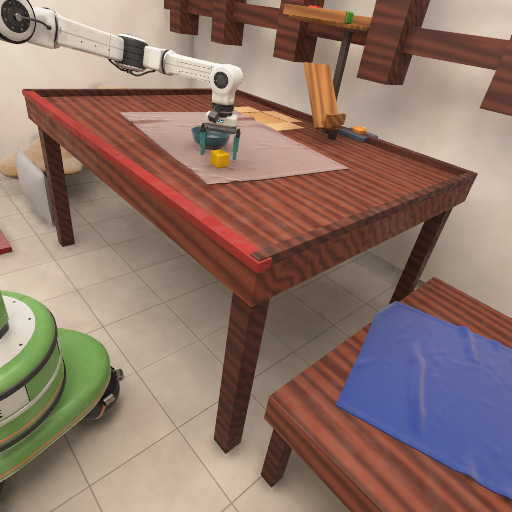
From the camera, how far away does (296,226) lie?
0.977 metres

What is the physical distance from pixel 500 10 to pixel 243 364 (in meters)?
1.822

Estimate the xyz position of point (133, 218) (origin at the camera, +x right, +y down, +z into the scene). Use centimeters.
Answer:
(-81.3, -24.9, 245.4)

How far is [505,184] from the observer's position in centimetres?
175.0

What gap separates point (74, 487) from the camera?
1090 millimetres

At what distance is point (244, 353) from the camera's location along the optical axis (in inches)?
38.33

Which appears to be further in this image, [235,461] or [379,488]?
[235,461]

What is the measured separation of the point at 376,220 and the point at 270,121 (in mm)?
1074

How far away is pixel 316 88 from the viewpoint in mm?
1664

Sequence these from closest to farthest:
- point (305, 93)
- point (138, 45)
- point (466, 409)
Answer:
1. point (466, 409)
2. point (138, 45)
3. point (305, 93)

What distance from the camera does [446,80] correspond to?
5.933 feet

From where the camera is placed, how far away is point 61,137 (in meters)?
1.471

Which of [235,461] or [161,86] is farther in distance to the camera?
[161,86]

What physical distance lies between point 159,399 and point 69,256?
1.065 m

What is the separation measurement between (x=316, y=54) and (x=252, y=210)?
68.47 inches

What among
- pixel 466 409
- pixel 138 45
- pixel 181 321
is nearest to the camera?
pixel 466 409

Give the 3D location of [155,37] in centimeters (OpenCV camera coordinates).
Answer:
(-78.4, -170.5, 288.2)

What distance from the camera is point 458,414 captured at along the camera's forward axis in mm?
1003

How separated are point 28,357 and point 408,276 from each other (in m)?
1.588

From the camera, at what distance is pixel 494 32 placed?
161.9 cm

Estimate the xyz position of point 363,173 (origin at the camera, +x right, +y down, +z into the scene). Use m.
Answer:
(0.414, -0.318, 1.423)

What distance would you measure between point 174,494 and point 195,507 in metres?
0.074

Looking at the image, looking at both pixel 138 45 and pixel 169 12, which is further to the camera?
pixel 169 12
